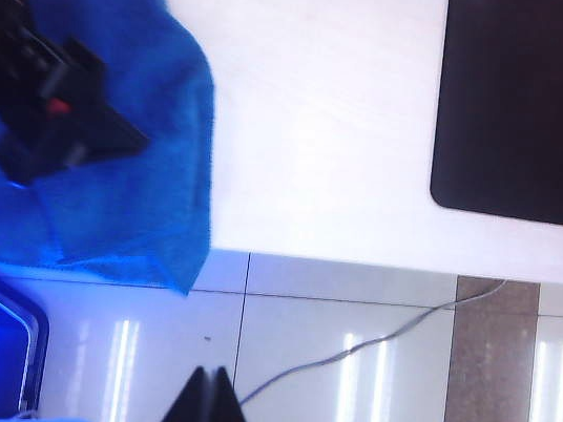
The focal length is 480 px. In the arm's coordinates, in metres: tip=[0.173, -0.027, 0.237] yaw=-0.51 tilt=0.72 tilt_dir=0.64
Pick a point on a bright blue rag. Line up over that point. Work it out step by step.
Bright blue rag: pixel (120, 219)
Spot straight below the gripper: (128, 275)
Offset right in the picture ≈ -0.007 m
Offset up in the picture ≈ 0.034 m
Picture right, in the arm's axes = (cos(yaw), sin(yaw)) = (cos(-0.51), sin(-0.51)) = (0.873, -0.488)
Picture up, in the arm's axes = (-sin(yaw), cos(yaw)) = (0.488, 0.873)
Move = offset right × picture right + offset up × picture up = -0.007 × (0.873, -0.488) + 0.034 × (0.488, 0.873) = (0.010, 0.033) m
Target = tip + move = (0.173, -0.027) + (0.010, 0.033) = (0.183, 0.006) m
Distance to move = √(0.010² + 0.033²) = 0.034 m
Lined up already (within 0.02 m)? 0.034 ≥ 0.02, so no
